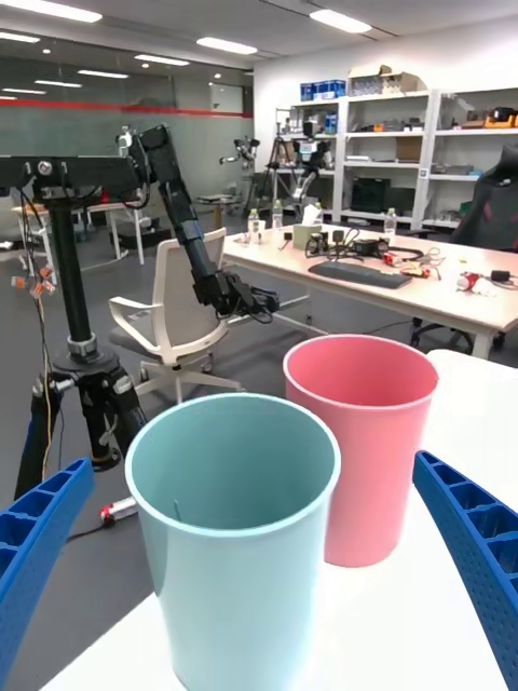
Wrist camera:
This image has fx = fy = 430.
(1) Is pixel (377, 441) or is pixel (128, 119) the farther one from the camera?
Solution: Pixel (128, 119).
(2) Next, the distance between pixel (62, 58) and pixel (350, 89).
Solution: 4.32 metres.
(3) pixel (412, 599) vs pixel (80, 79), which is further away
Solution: Pixel (80, 79).
